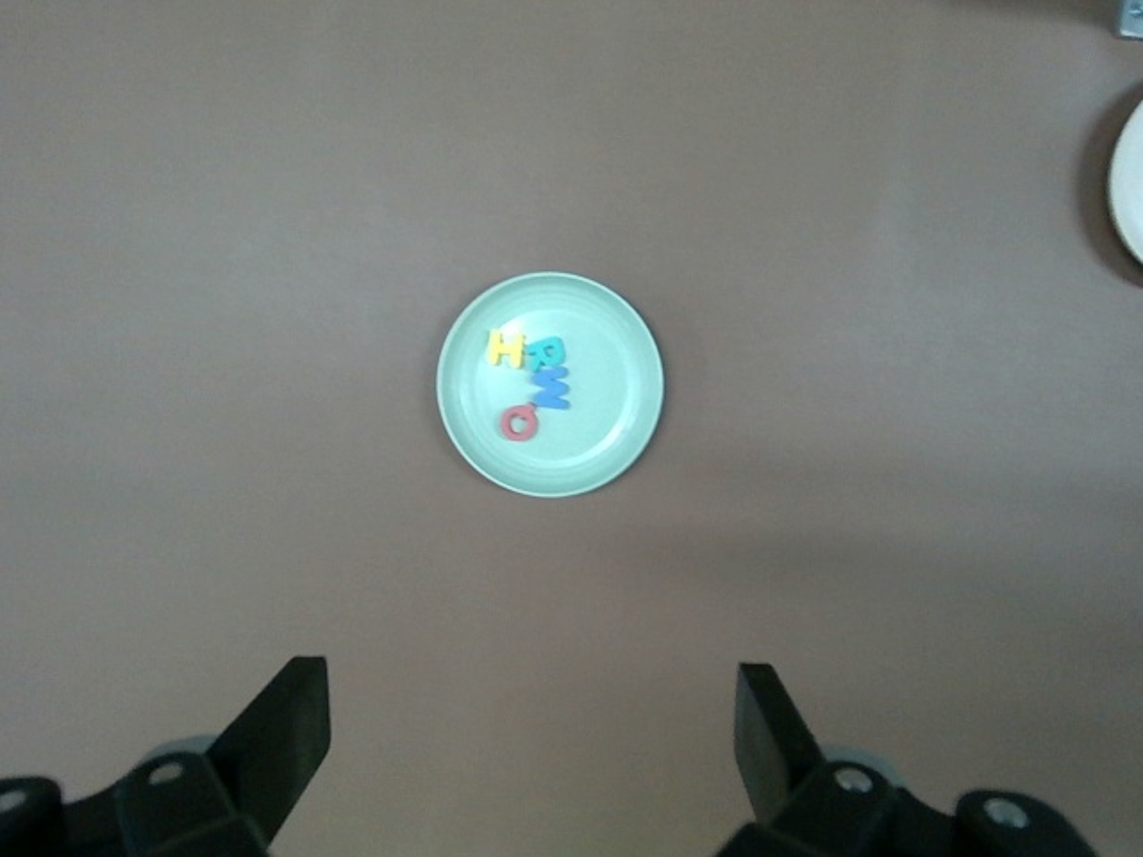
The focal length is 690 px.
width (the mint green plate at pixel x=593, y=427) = 20.0 cm.
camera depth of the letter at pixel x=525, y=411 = 63.6 cm.
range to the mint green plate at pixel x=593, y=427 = 63.8 cm.
